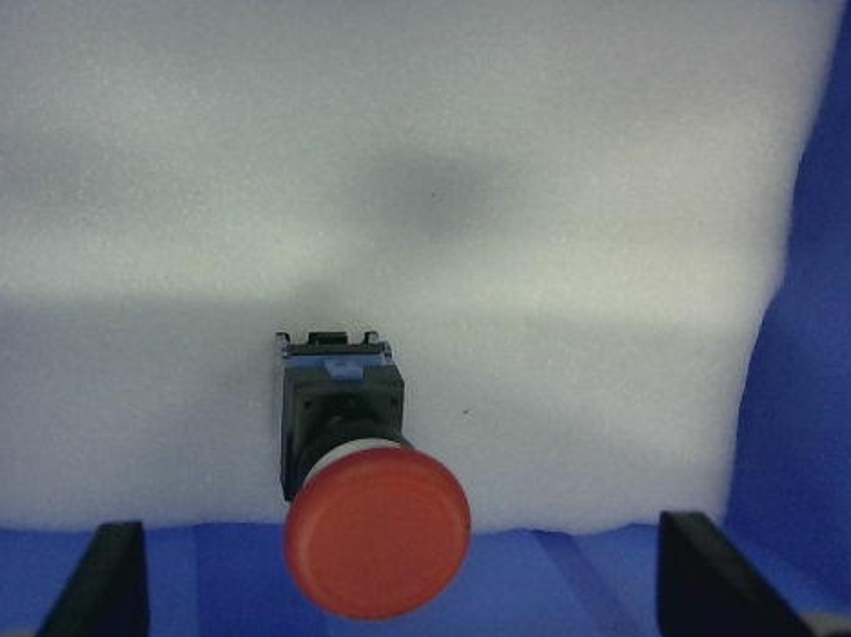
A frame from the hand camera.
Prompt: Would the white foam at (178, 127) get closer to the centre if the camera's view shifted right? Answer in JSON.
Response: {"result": "no"}

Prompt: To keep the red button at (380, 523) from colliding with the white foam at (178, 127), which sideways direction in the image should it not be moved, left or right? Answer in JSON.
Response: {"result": "left"}

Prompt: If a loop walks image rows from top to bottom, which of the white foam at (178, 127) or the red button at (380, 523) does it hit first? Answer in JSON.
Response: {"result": "the white foam"}

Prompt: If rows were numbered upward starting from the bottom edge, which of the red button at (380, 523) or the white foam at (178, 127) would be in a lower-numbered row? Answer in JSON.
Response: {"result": "the red button"}

